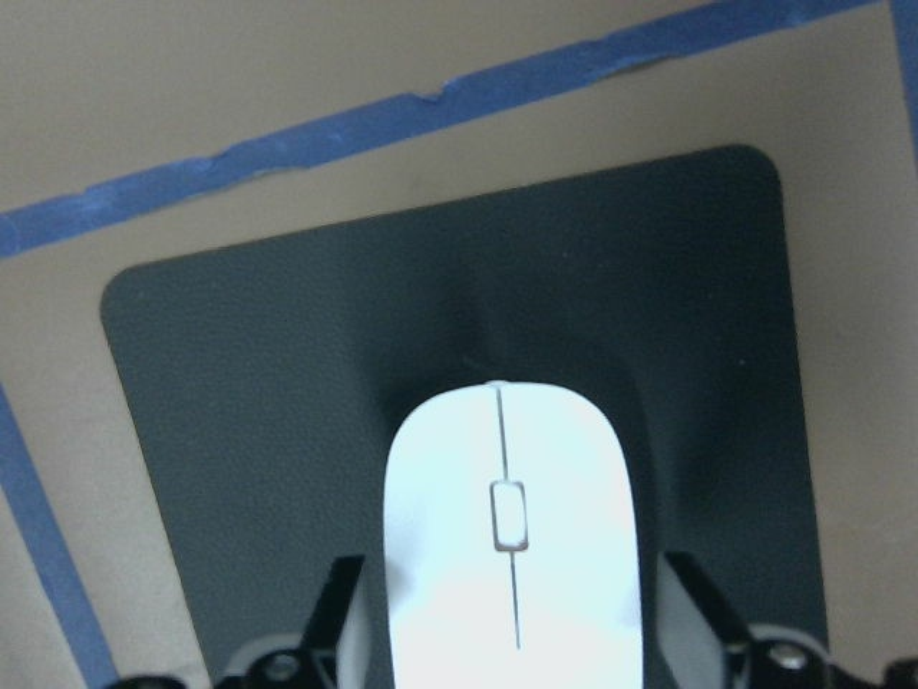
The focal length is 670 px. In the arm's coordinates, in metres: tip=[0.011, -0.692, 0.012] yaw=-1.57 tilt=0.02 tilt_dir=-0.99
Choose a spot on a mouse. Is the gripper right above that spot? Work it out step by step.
Mouse: at (509, 560)
Spot straight below the gripper: (511, 584)
Offset right in the image ≈ -0.001 m
Offset up in the image ≈ 0.008 m
Image right, in the arm's axes = (cos(yaw), sin(yaw)) = (cos(-1.57), sin(-1.57)) = (0.001, -1.000)
Image up, in the arm's axes = (-sin(yaw), cos(yaw)) = (1.000, 0.001)
Move = offset right × image right + offset up × image up = -0.001 × (0.001, -1.000) + 0.008 × (1.000, 0.001) = (0.008, 0.001) m
Goal = tip + move = (0.011, -0.692) + (0.008, 0.001) = (0.019, -0.691) m
Length of the move = √(0.008² + 0.001²) = 0.008 m
Lined up (within 0.02 m)? 0.008 < 0.02, so yes
